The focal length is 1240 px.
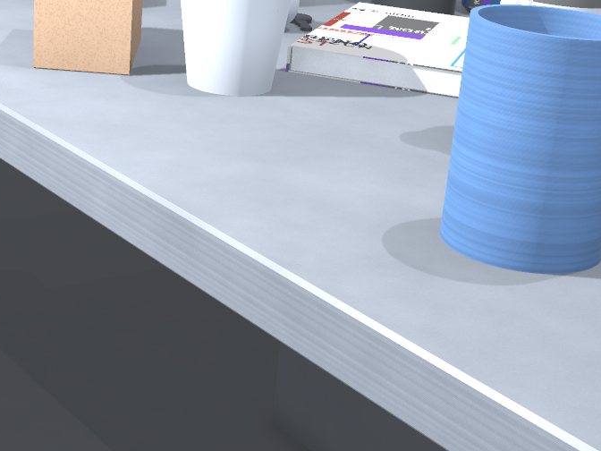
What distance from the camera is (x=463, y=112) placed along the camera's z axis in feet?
1.616

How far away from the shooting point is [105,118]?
25.15 inches

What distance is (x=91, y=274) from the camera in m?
2.458

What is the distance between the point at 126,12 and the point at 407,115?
0.172m

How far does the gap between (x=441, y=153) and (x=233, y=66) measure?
137mm

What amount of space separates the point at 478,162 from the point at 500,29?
53mm

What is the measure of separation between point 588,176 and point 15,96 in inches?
12.81

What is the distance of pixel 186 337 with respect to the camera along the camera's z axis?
2.228 meters

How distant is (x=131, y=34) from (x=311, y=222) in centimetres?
24.9

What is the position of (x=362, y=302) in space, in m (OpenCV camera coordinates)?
(0.022, 0.028, 0.446)

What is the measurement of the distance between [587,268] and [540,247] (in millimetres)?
26

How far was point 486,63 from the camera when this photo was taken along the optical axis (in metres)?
0.475

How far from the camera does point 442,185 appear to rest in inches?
23.01

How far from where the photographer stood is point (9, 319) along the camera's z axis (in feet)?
7.317

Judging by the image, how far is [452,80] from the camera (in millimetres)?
749

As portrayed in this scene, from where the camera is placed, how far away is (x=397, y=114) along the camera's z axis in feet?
2.301

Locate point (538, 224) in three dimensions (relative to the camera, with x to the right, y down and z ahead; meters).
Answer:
(0.093, -0.001, 0.482)

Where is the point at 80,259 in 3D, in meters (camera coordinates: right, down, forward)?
(-0.446, 0.070, 2.521)
